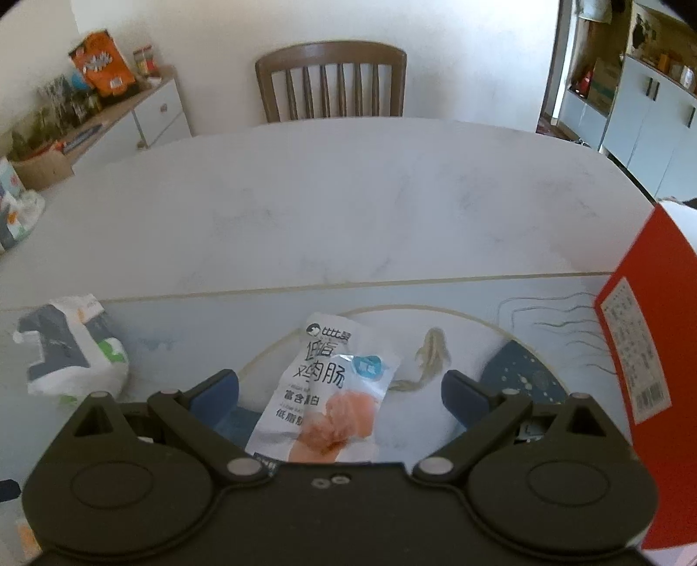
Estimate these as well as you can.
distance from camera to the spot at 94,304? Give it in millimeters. 215 mm
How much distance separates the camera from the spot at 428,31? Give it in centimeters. 72.8 cm
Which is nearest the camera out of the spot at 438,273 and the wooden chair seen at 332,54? The spot at 438,273
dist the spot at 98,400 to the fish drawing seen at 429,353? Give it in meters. 0.179 m
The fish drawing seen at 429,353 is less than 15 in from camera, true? Yes
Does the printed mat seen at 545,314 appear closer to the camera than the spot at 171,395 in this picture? No
